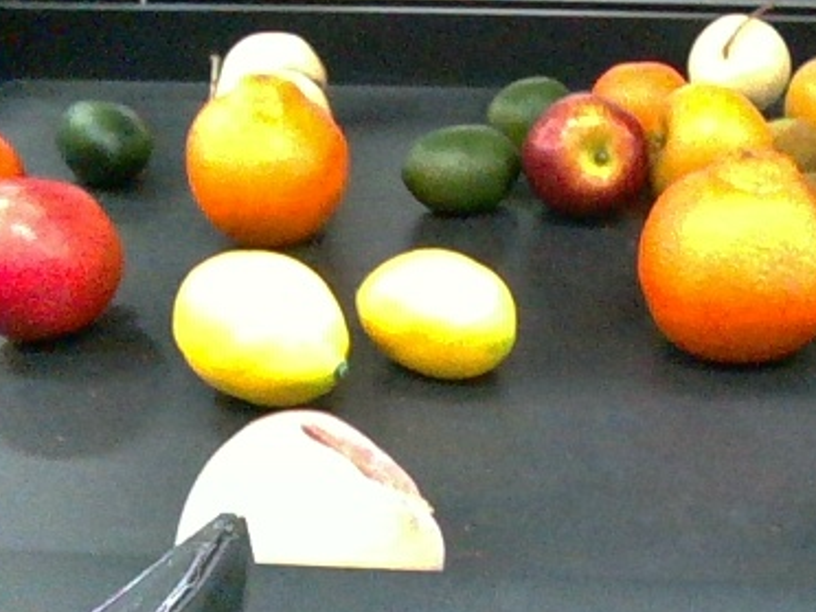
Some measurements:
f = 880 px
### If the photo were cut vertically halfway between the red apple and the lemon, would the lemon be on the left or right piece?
Right.

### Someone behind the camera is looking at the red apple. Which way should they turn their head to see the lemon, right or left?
Right.

